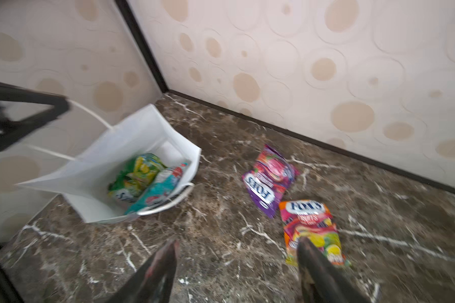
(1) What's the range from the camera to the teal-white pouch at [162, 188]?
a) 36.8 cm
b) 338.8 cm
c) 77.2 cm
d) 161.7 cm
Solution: a)
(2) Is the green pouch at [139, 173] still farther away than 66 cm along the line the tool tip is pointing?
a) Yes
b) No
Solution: b)
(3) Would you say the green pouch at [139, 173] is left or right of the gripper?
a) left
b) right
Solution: a)
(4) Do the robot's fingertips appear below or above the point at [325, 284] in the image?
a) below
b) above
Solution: b)
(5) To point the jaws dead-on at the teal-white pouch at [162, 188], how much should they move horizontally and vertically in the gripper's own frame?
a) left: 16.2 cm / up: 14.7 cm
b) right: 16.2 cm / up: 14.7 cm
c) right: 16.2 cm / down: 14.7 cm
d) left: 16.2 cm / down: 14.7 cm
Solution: d)
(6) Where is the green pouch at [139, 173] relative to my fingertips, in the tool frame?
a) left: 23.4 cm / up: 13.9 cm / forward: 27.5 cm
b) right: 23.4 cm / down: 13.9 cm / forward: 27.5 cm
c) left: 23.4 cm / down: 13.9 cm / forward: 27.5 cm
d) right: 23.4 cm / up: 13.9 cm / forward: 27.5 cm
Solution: c)
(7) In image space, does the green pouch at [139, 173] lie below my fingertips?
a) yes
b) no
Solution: b)
